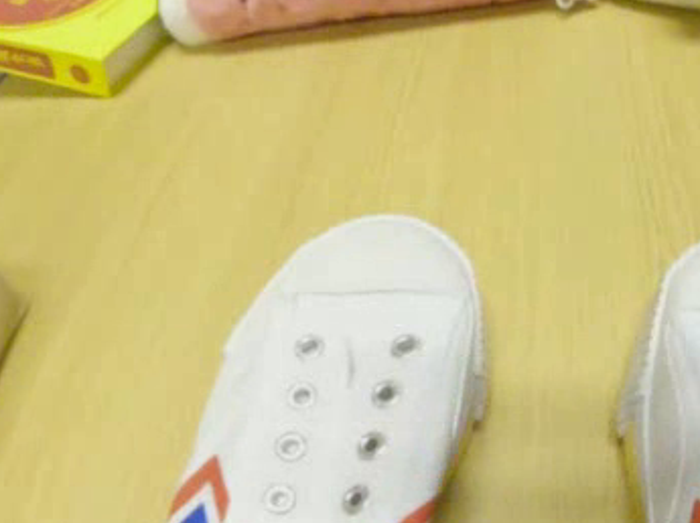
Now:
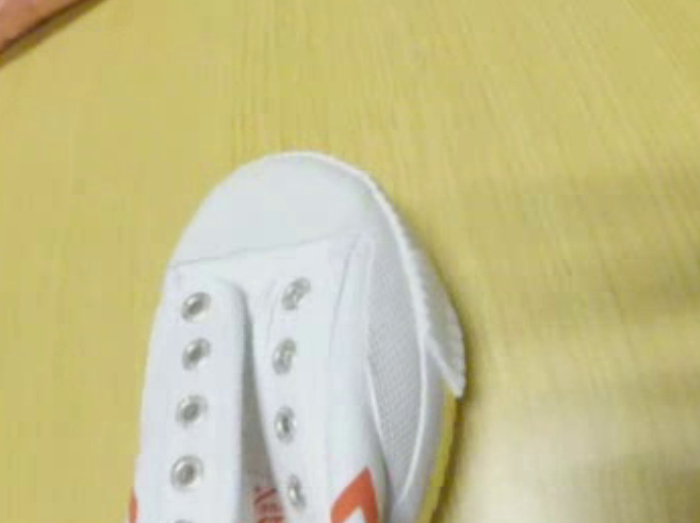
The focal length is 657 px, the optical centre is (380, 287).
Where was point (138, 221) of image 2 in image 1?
[535, 254]
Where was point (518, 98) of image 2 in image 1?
out of view
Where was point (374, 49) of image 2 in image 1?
out of view
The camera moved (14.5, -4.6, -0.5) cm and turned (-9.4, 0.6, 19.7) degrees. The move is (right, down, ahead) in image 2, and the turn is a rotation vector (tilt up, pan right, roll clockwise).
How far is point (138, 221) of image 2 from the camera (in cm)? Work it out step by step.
Match in image 1: (535, 254)
Lens distortion: too large to triangulate
Depth by eye: about 25.9 cm
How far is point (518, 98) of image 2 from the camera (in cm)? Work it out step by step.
Match in image 1: out of view, so can't triangulate
Depth by eye: about 22.0 cm
